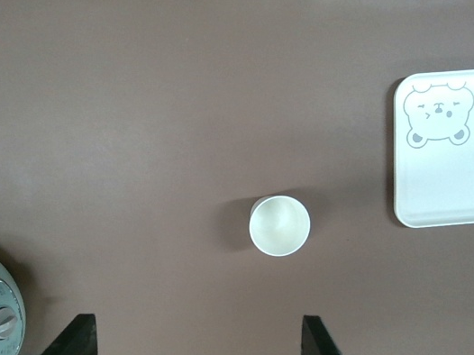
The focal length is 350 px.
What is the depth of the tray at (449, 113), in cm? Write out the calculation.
Physical span ≈ 22.2 cm
Edge pixels: (450, 72), (450, 224)
Span in pixels = 224 - 72 = 152 px
Distance = focal length * physical span / span in pixels = 350 * 22.2 / 152 = 51.1 cm
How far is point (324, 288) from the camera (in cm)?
54.0
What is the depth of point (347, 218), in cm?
52.5
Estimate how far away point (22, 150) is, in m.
0.503
